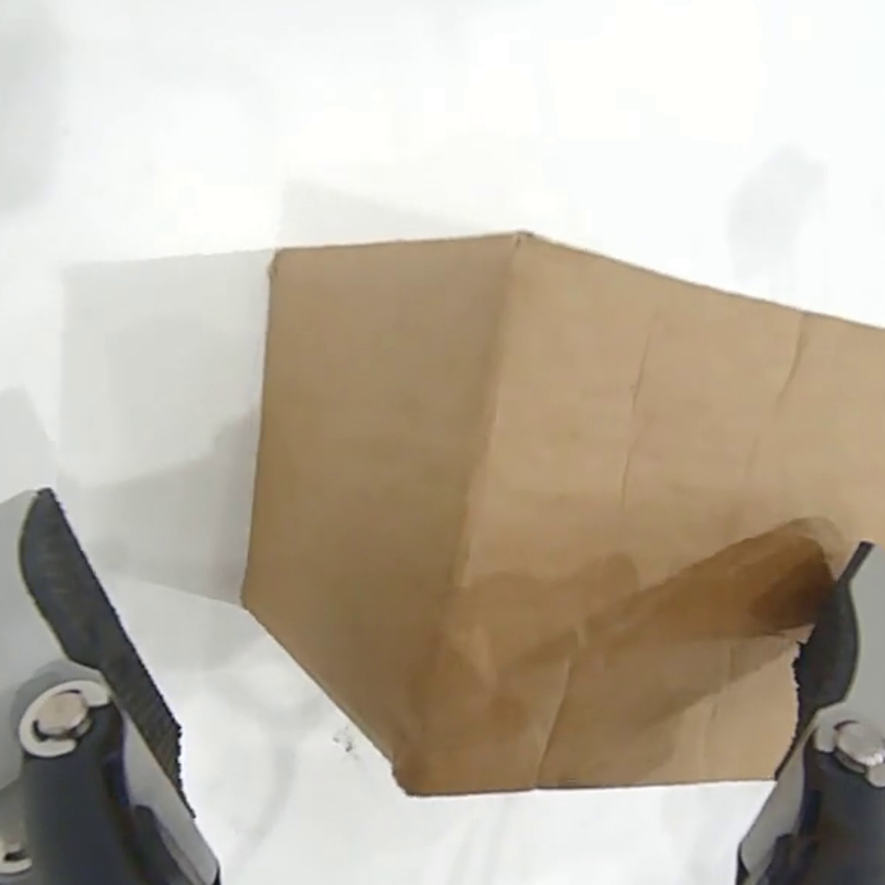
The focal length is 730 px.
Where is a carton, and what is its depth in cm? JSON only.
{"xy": [586, 552], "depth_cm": 10.7}
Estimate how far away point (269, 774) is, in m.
0.188
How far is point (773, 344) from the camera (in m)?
0.110
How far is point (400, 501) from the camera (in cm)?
11.1
